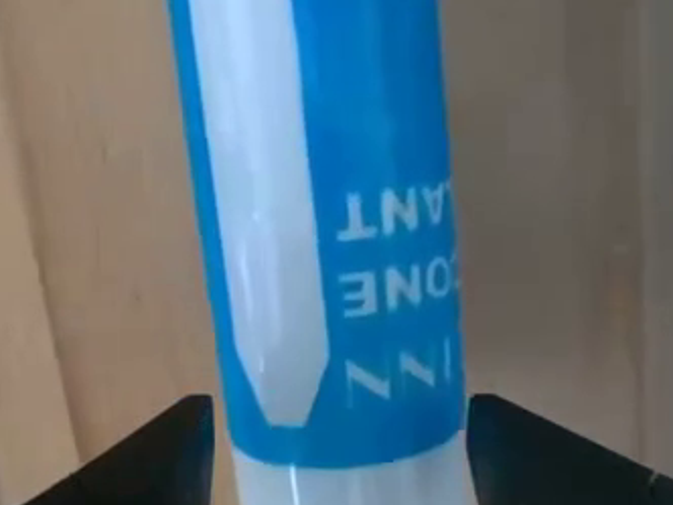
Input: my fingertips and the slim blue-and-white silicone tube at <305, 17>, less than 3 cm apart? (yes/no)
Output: No
